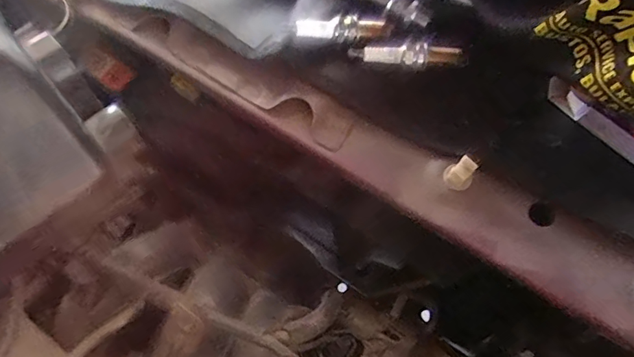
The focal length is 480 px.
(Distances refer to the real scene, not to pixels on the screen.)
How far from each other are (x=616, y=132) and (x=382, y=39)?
0.523 feet

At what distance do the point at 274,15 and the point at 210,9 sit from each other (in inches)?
1.82

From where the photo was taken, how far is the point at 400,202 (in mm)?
303

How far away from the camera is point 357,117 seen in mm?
318

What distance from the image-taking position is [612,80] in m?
0.246

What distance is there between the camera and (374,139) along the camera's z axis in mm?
313

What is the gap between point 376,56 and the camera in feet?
1.068

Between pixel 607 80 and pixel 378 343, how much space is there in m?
0.256

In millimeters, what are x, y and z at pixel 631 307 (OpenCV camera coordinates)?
(177, 72, 268)

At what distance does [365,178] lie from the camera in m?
0.307

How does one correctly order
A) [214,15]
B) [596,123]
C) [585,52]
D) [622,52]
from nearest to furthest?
[622,52]
[585,52]
[596,123]
[214,15]

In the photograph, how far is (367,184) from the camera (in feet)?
1.005

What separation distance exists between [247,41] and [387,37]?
0.098 meters

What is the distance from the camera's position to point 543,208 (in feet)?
0.966

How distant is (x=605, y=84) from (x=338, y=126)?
0.154 meters

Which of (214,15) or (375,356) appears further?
(375,356)

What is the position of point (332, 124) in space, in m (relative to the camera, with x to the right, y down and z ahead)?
(0.011, -0.036, 0.317)

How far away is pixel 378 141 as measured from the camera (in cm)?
31.2

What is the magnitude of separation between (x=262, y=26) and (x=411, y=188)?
0.158m

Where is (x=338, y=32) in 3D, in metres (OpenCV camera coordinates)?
(0.014, -0.099, 0.322)

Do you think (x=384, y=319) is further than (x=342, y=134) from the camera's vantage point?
Yes

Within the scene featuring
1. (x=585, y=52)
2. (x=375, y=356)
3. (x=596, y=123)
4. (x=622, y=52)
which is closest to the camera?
(x=622, y=52)

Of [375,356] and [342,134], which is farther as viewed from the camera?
[375,356]
